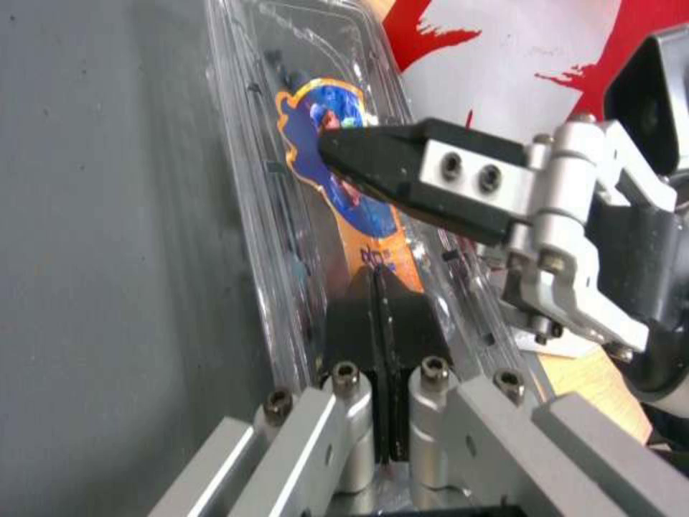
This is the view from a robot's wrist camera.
Length of the straight line joining the spot at [479, 440] and the spot at [193, 87]? Use metres.
Answer:
About 0.165m.
Tell me how far into the scene the spot at [568, 95] sits, measured from the camera. Use metres.
Answer:
About 0.221m.
How far is the spot at [568, 95] from the spot at [193, 25]? Use metres.
Answer:
About 0.228m.
